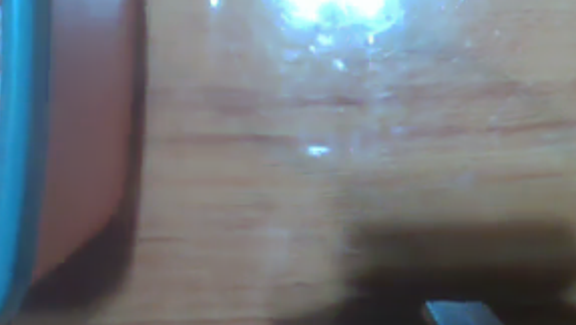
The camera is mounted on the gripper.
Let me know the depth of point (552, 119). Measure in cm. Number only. 38.1
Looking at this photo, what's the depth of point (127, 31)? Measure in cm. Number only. 37.8
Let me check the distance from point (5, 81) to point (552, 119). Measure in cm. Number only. 23.0
